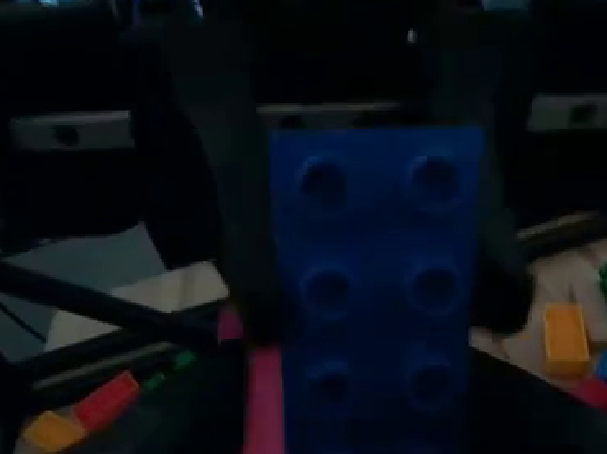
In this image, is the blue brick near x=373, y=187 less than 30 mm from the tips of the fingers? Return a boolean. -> False
